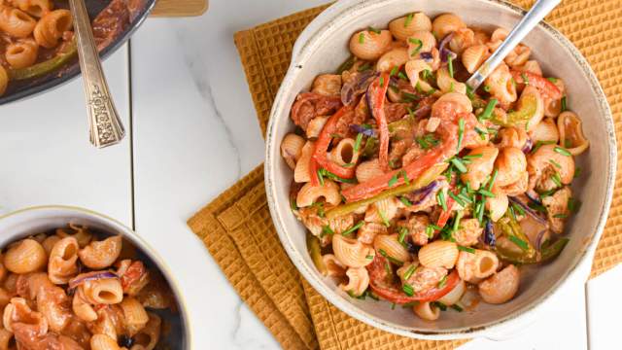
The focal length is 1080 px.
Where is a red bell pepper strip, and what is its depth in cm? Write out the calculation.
Pixel: (380, 116)
Opposite edges: (378, 77), (385, 170)
Size in the image = √((385 - 378)² + (170 - 77)²) = 93 px
True size ≈ 5.7 cm
Depth = focal length × true size / size in the image = 1080 × 5.7 / 93 = 66.2 cm
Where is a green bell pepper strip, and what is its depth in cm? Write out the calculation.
Pixel: (391, 192)
Opposite edges: (327, 217), (448, 164)
Size in the image = √((448 - 327)² + (217 - 164)²) = 132 px
True size ≈ 7.9 cm
Depth = focal length × true size / size in the image = 1080 × 7.9 / 132 = 64.6 cm
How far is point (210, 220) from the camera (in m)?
0.739
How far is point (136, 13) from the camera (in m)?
0.652
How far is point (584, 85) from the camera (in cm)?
67.0
